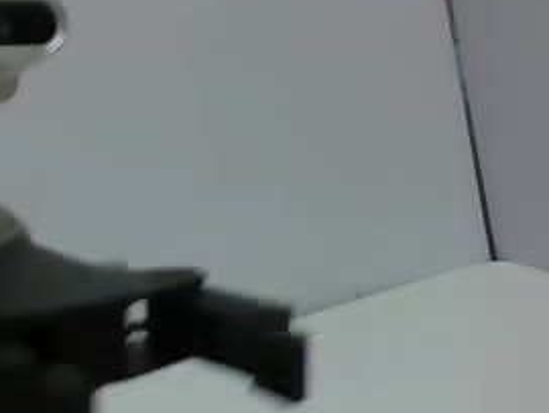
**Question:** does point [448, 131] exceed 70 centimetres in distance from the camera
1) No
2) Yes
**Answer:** 2

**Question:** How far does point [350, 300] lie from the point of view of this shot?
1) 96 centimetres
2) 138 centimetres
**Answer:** 1

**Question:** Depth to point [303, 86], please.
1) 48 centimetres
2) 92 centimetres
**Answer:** 2

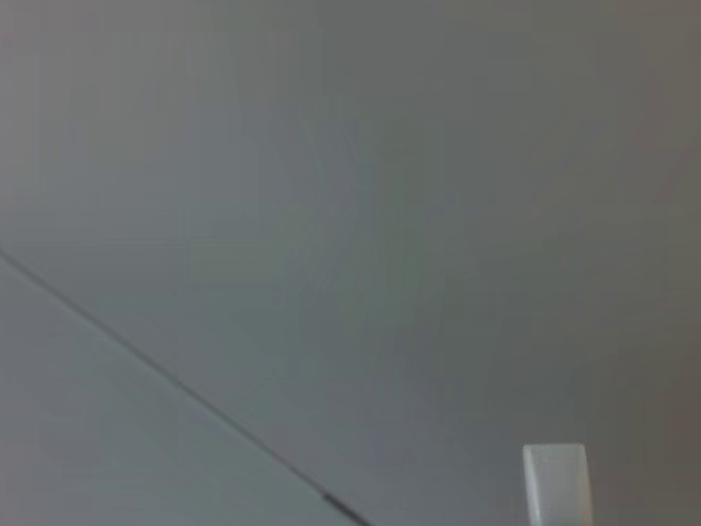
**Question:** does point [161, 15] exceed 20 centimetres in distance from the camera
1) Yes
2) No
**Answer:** 1

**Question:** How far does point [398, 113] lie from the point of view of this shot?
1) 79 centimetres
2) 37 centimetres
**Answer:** 2

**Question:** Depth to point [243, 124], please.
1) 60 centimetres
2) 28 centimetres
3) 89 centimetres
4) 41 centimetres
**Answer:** 4

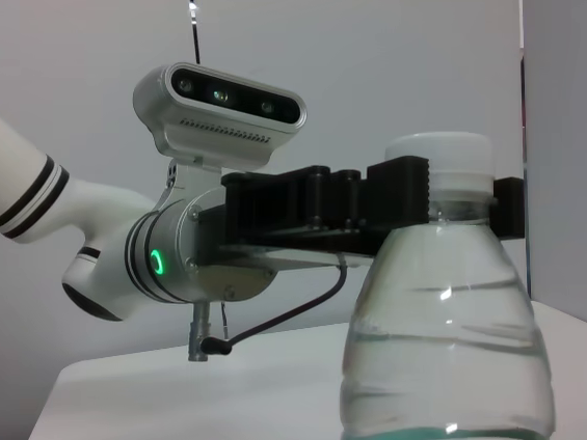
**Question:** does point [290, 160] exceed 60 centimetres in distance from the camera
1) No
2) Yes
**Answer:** 2

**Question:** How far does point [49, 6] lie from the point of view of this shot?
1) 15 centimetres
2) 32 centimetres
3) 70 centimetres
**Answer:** 3

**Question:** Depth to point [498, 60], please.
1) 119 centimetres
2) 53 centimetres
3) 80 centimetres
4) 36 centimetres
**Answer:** 3

